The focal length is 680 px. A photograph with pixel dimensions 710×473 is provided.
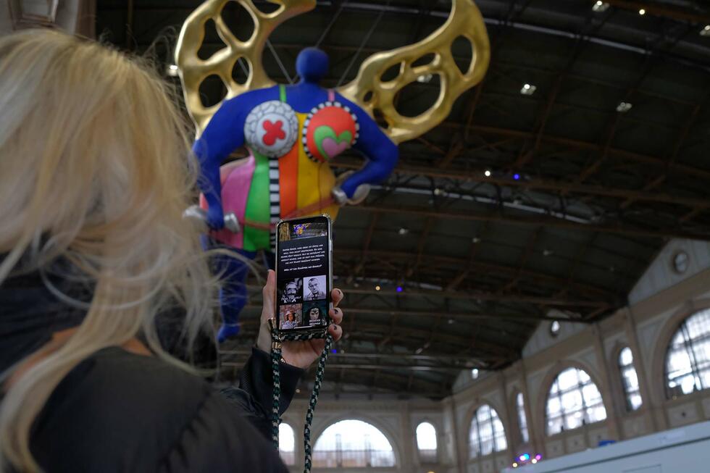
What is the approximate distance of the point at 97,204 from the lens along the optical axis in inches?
29.7

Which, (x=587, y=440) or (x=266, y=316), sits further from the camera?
(x=587, y=440)

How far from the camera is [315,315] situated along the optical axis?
1.79 metres

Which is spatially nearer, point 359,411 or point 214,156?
point 214,156

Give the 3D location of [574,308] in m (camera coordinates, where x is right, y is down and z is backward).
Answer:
(8.56, 2.83, -26.41)

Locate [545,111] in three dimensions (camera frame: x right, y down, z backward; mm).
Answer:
(4589, -3013, -16250)

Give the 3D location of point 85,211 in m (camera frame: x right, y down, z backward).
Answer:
(-0.29, -0.03, -0.73)

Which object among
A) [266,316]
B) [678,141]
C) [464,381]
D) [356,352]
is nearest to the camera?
[266,316]

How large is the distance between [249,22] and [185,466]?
13592 mm

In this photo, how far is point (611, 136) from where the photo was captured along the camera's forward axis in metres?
16.9

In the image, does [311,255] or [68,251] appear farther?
[311,255]

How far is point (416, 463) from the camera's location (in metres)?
36.1

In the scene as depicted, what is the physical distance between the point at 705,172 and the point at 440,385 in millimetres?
22685

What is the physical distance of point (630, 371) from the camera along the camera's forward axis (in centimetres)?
2419

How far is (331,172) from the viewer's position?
16.4ft

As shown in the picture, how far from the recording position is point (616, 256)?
23516mm

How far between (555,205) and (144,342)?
21.5 meters

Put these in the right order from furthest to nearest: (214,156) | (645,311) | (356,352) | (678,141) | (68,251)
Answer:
(356,352), (645,311), (678,141), (214,156), (68,251)

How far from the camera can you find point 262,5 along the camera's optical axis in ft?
42.9

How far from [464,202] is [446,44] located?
16702 mm

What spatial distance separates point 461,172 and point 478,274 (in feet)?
29.6

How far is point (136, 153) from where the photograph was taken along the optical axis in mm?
800

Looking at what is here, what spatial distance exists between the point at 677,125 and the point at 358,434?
24.7m
